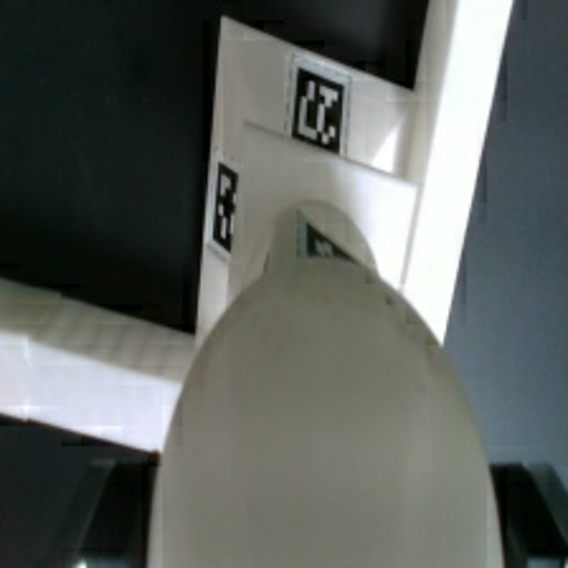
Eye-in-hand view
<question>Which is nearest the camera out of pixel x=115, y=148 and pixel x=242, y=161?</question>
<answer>pixel x=242, y=161</answer>
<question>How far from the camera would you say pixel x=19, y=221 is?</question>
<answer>about 186 millimetres</answer>
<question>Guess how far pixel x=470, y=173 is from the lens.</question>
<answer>about 162 millimetres</answer>
